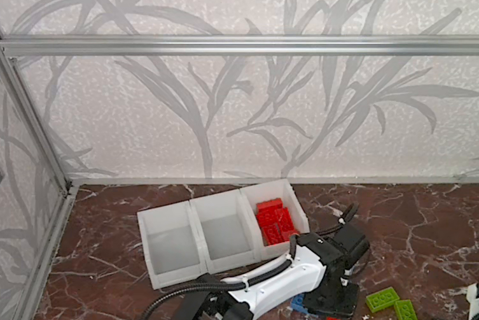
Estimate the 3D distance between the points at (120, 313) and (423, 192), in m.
0.796
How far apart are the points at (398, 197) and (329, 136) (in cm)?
23.9
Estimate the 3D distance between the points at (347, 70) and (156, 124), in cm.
46.9
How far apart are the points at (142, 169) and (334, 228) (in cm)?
62.8
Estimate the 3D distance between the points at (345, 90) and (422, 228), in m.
0.380
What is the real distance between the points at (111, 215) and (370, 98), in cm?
68.8
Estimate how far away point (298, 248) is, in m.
0.726
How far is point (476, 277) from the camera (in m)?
1.048
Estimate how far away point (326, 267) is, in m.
0.721
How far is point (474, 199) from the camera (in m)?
1.199
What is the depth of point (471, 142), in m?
1.187
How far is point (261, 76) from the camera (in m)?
1.040
